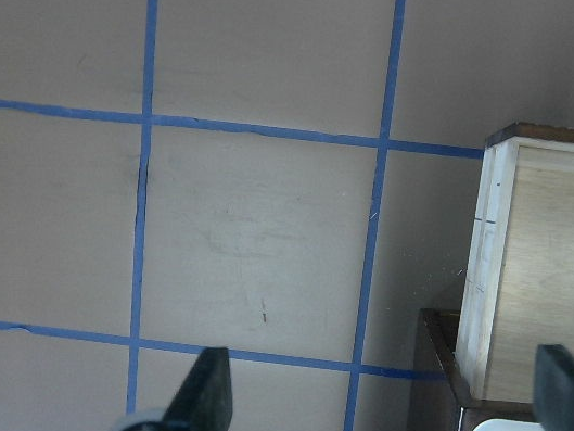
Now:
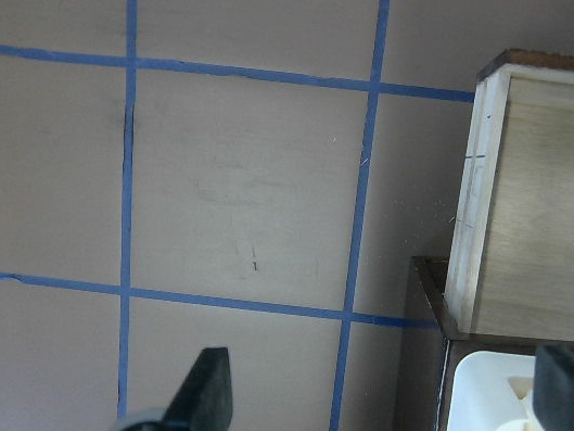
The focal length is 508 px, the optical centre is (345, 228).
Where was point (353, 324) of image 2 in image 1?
[361, 376]
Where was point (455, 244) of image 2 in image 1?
[465, 304]
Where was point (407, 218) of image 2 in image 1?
[415, 271]
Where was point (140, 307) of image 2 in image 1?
[149, 358]
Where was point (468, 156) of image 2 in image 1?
[477, 218]
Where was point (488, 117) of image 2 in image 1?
[498, 185]
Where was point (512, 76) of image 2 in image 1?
[521, 145]
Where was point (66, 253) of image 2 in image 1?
[77, 304]
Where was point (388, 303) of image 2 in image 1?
[397, 355]
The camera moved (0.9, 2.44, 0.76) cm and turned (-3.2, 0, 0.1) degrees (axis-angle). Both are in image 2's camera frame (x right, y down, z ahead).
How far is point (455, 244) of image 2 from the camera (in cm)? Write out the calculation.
Match in image 1: (465, 304)
Lens distortion: small
With the camera's turn undone = (465, 304) rotated by (3.2, 0, -0.1) degrees = (464, 275)
Disparity in y = 275 - 244 = 31 px
Pixels from centre = 275 - 228 = 47 px
Depth = (focal length * move down - pixels from centre * move ahead) / disparity = (508 * 2.44 - 47 * 0.76) / 31 = (1239.52 - 35.72) / 31 = 1203.8 / 31 = 38.8 cm
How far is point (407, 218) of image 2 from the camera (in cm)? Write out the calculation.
Match in image 1: (415, 271)
Lens distortion: small
With the camera's turn undone = (415, 271) rotated by (3.2, 0, -0.1) degrees = (415, 242)
Disparity in y = 242 - 218 = 24 px
Pixels from centre = 242 - 228 = 14 px
Depth = (focal length * move down - pixels from centre * move ahead) / disparity = (508 * 2.44 - 14 * 0.76) / 24 = (1239.52 - 10.64) / 24 = 1228.88 / 24 = 51.2 cm
